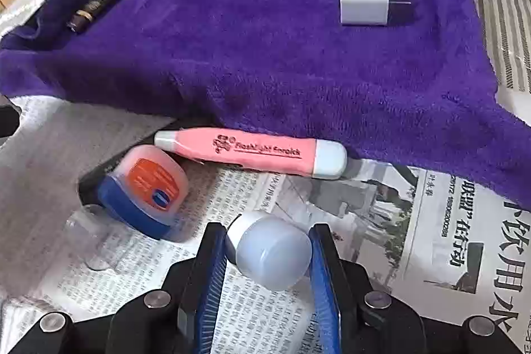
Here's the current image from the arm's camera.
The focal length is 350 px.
The estimated length of the pink highlighter is eighty-nine millimetres.
Seen from the camera, the purple towel @ x=237, y=34 lies at a depth of two hundred thirteen millimetres.
The pink highlighter has a width of sixteen millimetres.
The camera sees the blue lid @ x=111, y=193 at a depth of one hundred thirty-seven millimetres.
